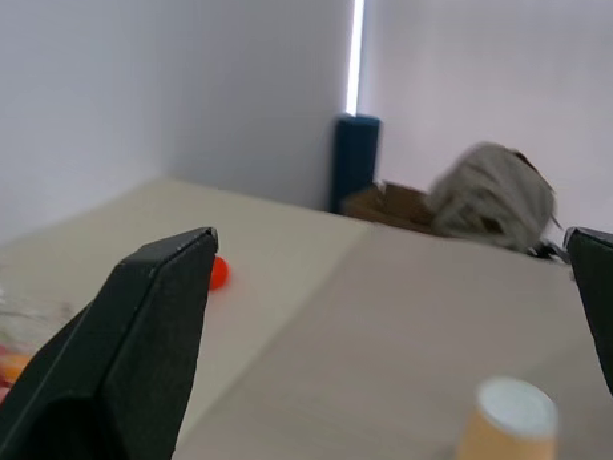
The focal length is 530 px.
Give the depth of the spot at x=291, y=345 relative to the camera. (Unit: mm)
524 mm.

Distance of the spot at x=221, y=390 from the lens? (Unit: mm)
464 mm.

Estimate how far the spot at x=198, y=307 lies from the spot at x=134, y=291 in the physical scene. (Unit: mm)
21 mm.

Quick one: depth of the spot at x=134, y=291? (Unit: mm)
74 mm.

Find which of the spot at x=512, y=402 and the spot at x=198, y=307 lies farther from the camera.
The spot at x=512, y=402.

